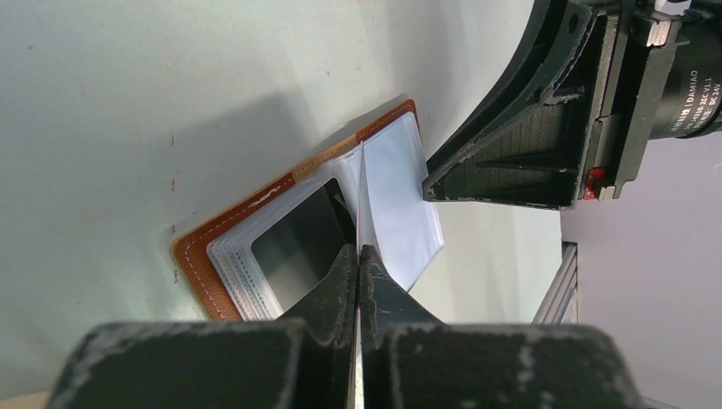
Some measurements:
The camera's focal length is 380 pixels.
pixel <350, 121> compared to pixel <129, 241>, nearer ... Pixel <129, 241>
nearest to cam (pixel <67, 58>|pixel <419, 220>) ... Pixel <67, 58>
farther from camera (pixel <646, 47> vs pixel <401, 21>) ... Pixel <401, 21>
pixel <272, 236> observed depth ... 15 cm
spatial distance pixel <350, 121> to pixel <419, 220> ... 7 cm
